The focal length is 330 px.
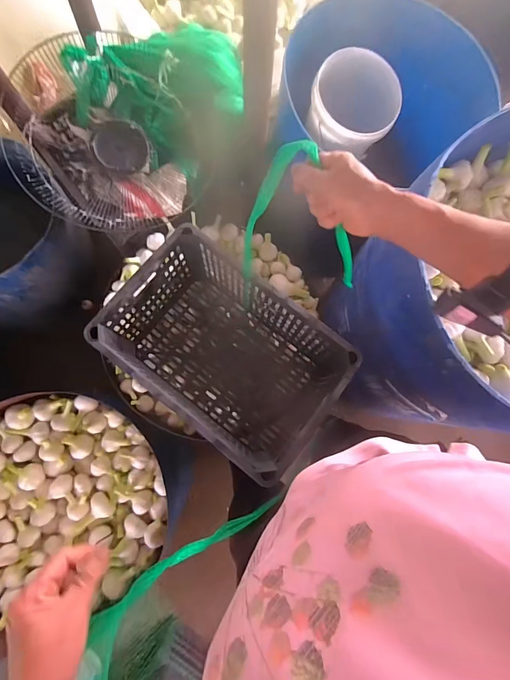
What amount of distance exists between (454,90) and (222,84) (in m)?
0.60

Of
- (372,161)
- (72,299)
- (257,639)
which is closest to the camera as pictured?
(257,639)

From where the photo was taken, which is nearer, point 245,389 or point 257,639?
point 257,639

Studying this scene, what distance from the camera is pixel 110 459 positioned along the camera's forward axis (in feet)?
2.94

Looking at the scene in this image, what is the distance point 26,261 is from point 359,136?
3.195ft

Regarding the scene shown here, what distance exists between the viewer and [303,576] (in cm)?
21.0

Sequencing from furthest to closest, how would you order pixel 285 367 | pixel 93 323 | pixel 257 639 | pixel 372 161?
pixel 372 161 → pixel 285 367 → pixel 93 323 → pixel 257 639

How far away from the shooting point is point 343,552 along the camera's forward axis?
0.20 meters

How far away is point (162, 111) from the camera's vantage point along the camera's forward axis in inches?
29.89

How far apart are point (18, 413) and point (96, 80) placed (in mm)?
810

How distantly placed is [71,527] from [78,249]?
0.83 metres

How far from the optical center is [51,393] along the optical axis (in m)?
0.91

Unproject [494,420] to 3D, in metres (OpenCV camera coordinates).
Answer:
(0.384, 0.129, 0.536)

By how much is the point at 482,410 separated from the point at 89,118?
0.97m

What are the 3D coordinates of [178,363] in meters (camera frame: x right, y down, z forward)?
(-0.189, 0.058, 0.829)

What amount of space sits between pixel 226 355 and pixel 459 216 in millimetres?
609

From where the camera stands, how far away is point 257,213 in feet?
1.73

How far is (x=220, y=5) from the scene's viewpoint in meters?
1.00

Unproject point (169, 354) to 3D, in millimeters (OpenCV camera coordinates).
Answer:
(-210, 36, 826)

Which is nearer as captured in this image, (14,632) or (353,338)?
(14,632)

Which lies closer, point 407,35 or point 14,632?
point 14,632

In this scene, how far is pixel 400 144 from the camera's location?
3.220 ft

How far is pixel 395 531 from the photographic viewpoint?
0.620ft
